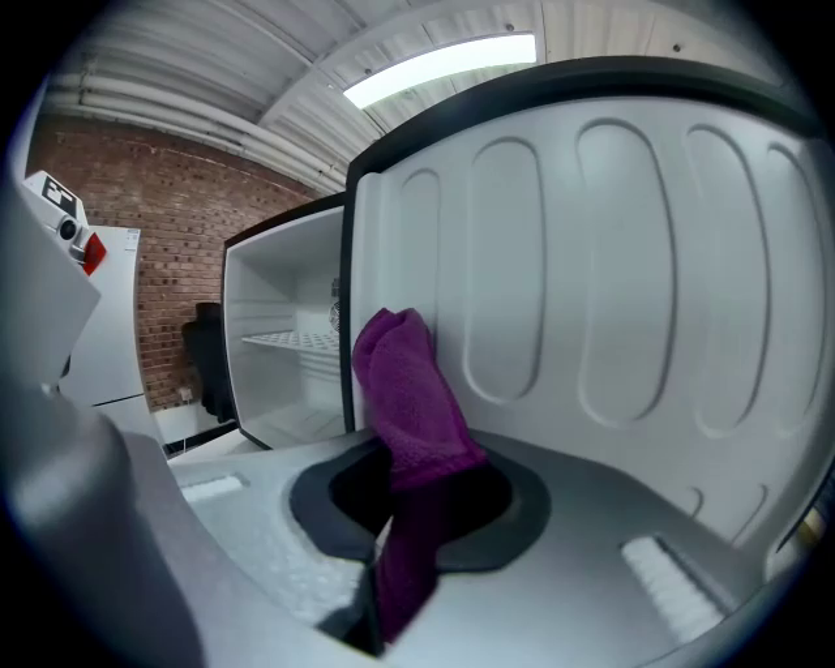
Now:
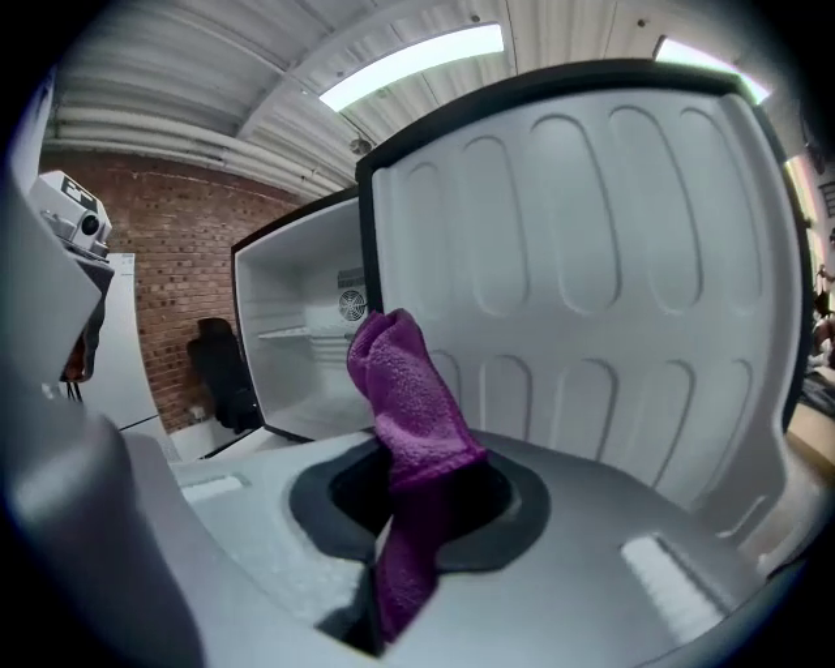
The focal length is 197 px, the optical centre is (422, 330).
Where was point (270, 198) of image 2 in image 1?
[286, 189]
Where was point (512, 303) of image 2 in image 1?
[514, 388]
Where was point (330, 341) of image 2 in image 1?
[317, 350]
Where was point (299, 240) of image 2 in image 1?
[291, 243]
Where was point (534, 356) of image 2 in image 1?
hidden
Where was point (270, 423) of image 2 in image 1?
[245, 428]
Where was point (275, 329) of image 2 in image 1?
[261, 332]
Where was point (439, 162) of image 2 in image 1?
[442, 170]
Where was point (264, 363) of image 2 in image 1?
[245, 366]
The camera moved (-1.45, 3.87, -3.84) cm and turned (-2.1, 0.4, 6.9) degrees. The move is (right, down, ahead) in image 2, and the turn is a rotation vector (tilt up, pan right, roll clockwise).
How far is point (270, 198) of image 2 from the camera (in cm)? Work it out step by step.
Same point in image 1: (286, 189)
Lens distortion: too large to triangulate
Depth by eye ≈ 146.5 cm
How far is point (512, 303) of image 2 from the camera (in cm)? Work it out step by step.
Same point in image 1: (514, 388)
Lens distortion: small
Corrected for the turn = (514, 388) rotated by (2.1, -0.4, -6.9) degrees = (517, 369)
Shift in y = 369 - 303 = 66 px
Pixels from centre = 369 - 330 = 39 px
Depth = (focal length × move down - pixels from centre × move ahead) / shift = (197 × 3.87 - 39 × (-3.84)) / 66 = (762.39 - (-149.76)) / 66 = 912.15 / 66 = 13.8 cm
